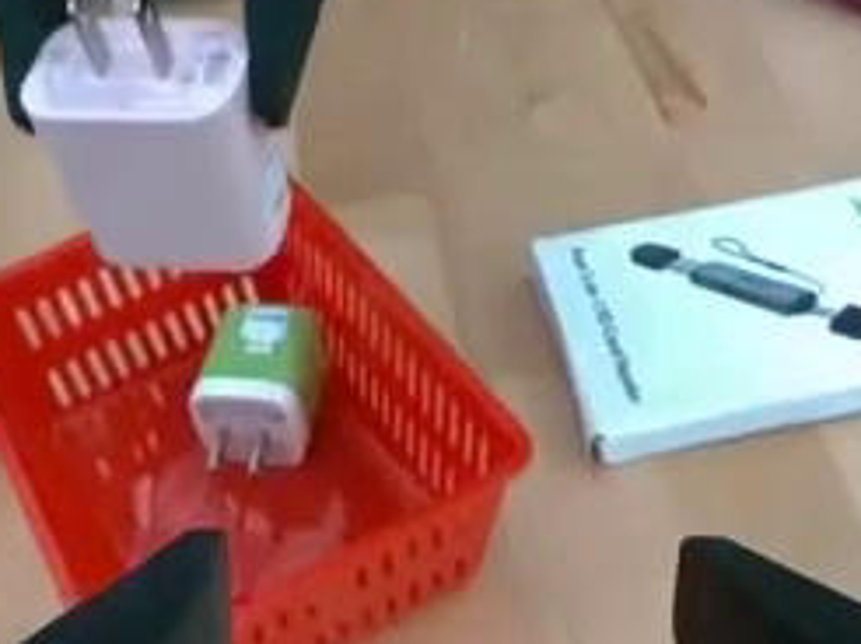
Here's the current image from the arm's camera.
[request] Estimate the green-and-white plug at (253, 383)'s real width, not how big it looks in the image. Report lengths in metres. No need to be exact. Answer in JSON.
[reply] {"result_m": 0.04}
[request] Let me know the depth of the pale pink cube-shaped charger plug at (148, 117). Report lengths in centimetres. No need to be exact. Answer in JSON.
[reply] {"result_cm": 21}
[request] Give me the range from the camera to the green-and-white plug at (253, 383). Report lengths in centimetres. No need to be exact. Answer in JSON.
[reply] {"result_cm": 33}
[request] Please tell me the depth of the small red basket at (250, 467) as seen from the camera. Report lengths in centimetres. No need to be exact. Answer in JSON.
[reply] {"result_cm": 35}
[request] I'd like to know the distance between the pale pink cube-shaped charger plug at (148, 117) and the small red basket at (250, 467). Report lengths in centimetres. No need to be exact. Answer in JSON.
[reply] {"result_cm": 16}
